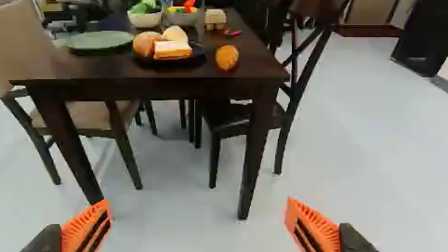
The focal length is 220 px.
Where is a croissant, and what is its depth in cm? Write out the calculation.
Pixel: (227, 57)
Edge pixels: (215, 58), (238, 58)
Size in the image = 238 - 215 = 23 px
Real size ≈ 6.9 cm
Depth = focal length × real size / size in the image = 220 × 6.9 / 23 = 66.0 cm
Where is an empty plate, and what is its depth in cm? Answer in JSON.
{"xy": [99, 39], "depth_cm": 86.1}
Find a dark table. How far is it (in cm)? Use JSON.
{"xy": [105, 70], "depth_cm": 65.4}
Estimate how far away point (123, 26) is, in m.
1.108
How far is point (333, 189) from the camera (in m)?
1.249
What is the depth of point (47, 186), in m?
1.277
